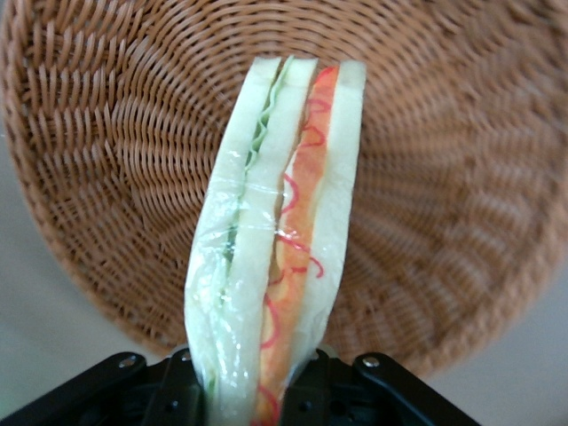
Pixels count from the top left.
[INFO] the spot at x=354, y=187 rearward offset from the spot at x=271, y=215: 97 mm.
[INFO] nearer the camera, the sandwich at pixel x=276, y=240 or the spot at x=94, y=178: The sandwich at pixel x=276, y=240.
[INFO] the spot at x=217, y=302 camera distance: 104 mm.
[INFO] the sandwich at pixel x=276, y=240 → the spot at x=271, y=215 length: 8 mm.
[INFO] closest between the spot at x=521, y=339 and the spot at x=359, y=413: The spot at x=359, y=413.
[INFO] viewer distance to the spot at x=209, y=378: 100 mm.
